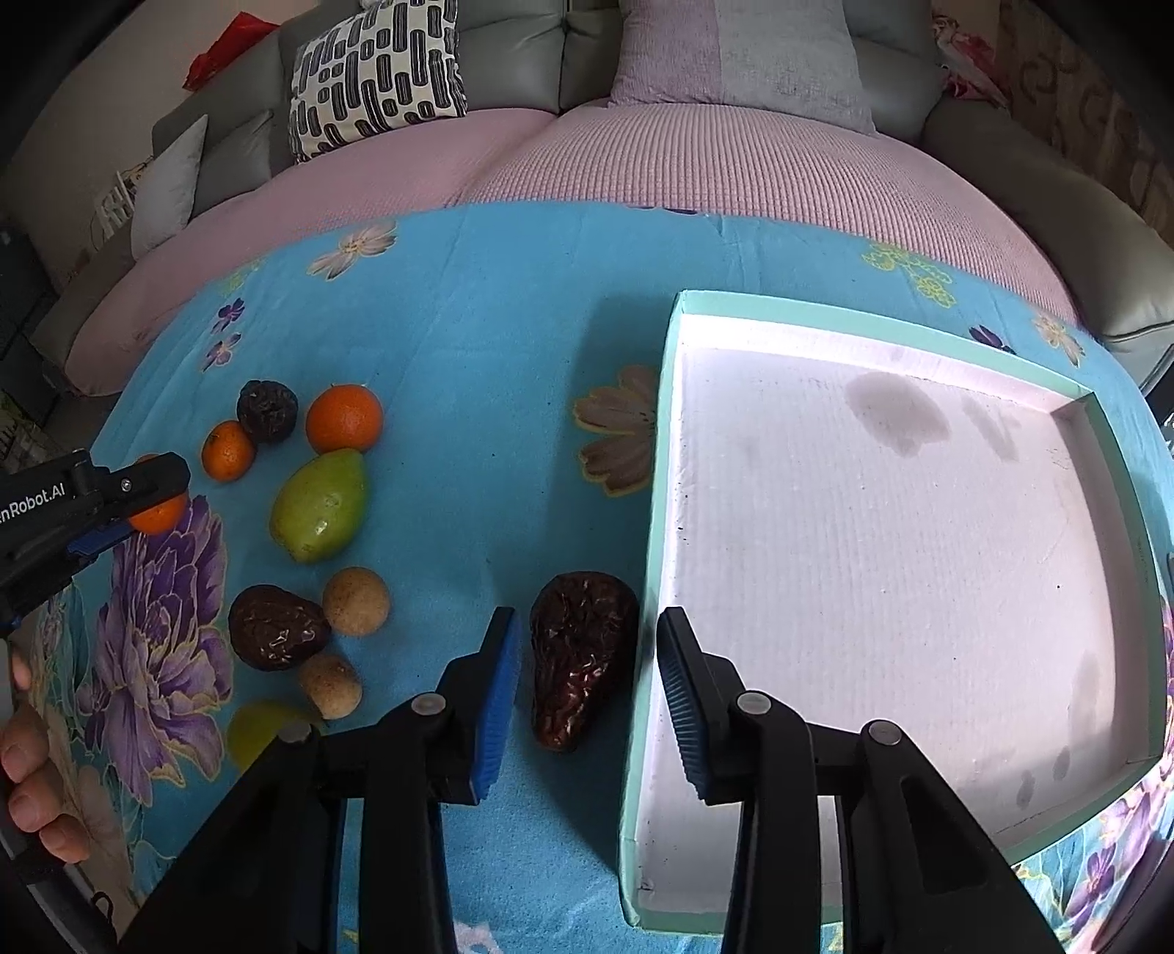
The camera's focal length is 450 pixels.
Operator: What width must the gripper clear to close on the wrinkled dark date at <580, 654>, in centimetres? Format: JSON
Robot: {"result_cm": 2.9}
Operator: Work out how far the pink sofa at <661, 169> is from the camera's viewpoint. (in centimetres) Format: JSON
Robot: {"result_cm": 32.6}
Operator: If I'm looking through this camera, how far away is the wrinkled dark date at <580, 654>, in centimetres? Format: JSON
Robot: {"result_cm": 11.7}
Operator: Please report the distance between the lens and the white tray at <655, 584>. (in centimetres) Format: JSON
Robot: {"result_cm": 12.7}
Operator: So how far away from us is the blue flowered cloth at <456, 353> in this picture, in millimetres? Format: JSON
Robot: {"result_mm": 221}
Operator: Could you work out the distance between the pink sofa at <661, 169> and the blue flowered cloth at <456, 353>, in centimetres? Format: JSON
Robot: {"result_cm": 28.7}
